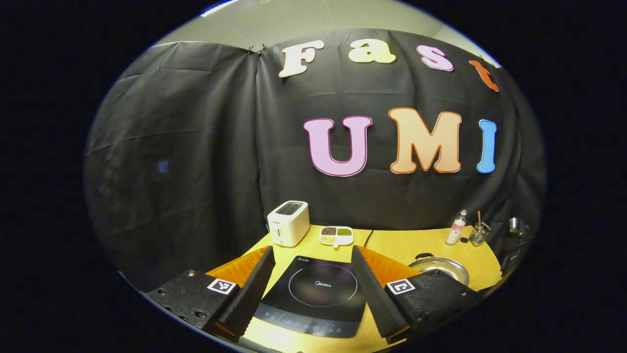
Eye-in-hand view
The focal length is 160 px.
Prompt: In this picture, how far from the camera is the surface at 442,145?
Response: Around 48.1cm.

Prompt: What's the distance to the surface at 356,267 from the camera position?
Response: Somewhere near 12.2cm.

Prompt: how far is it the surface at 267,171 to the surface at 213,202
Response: That's roughly 34.5cm.

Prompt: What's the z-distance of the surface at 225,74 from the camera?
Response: I'd estimate 57.2cm.

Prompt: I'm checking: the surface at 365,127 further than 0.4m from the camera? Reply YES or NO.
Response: YES

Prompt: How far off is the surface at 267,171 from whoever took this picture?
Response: About 83.4cm.

